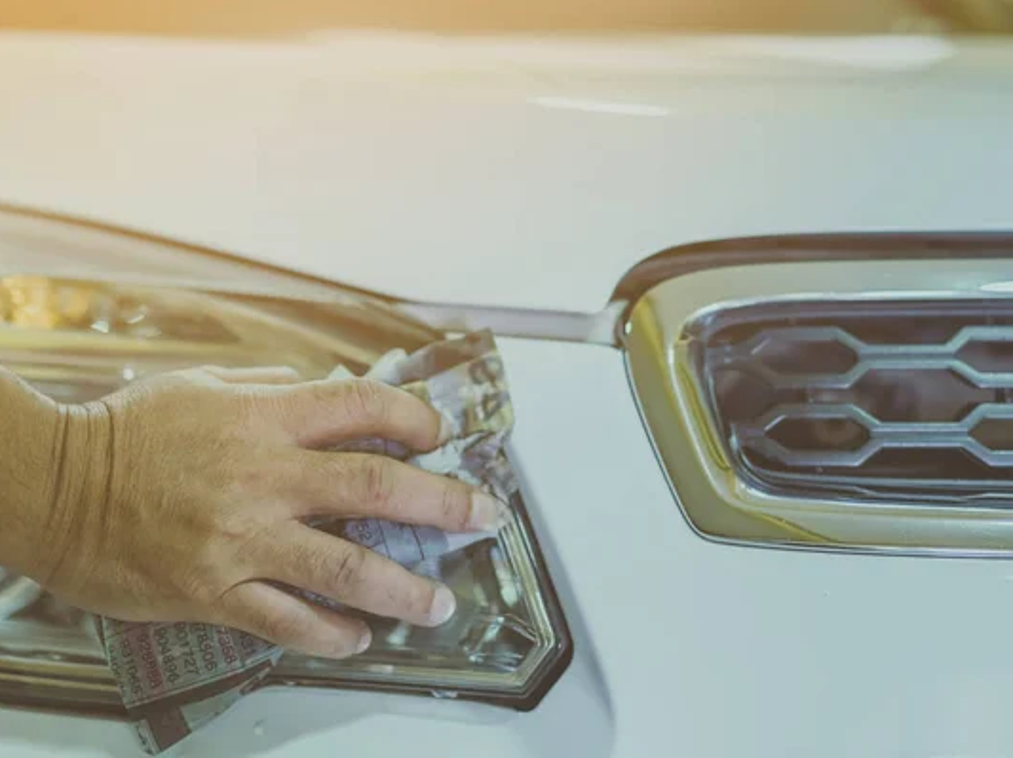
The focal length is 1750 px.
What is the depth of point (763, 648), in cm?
66.5
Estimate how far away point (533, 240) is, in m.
0.691
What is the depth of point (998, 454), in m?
0.700
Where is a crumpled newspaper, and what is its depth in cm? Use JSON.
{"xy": [242, 660], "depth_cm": 69.4}
